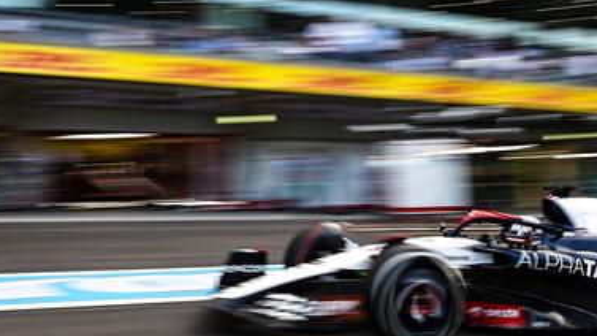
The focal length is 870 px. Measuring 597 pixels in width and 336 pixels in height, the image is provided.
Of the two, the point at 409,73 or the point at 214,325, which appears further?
the point at 409,73

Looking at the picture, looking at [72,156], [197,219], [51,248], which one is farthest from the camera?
[72,156]

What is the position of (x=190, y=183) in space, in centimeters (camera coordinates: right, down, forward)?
(-208, 29, 1719)

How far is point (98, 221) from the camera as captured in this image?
12189 millimetres

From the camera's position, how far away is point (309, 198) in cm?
1703

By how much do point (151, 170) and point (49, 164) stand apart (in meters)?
2.02

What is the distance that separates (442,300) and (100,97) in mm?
12138

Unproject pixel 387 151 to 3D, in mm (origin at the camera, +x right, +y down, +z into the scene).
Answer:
(1729, -323, 16818)

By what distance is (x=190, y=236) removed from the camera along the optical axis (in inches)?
413

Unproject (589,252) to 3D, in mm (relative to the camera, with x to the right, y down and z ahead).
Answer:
(1836, 538, 5348)

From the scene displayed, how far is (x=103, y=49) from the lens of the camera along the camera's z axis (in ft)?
48.0

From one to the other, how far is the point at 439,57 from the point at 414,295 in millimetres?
14014

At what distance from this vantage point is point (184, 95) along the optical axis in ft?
53.1

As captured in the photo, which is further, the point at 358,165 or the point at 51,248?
the point at 358,165

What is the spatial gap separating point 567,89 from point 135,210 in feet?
34.4

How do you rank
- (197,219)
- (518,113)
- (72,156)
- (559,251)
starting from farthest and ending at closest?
1. (518,113)
2. (72,156)
3. (197,219)
4. (559,251)

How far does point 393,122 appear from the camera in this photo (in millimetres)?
18181

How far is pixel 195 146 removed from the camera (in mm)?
17436

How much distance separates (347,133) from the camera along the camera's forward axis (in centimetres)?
1887

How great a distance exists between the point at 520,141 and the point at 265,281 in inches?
655

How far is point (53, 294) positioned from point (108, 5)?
9.95 meters

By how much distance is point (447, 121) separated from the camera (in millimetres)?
18119

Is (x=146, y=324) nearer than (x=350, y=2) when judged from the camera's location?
Yes
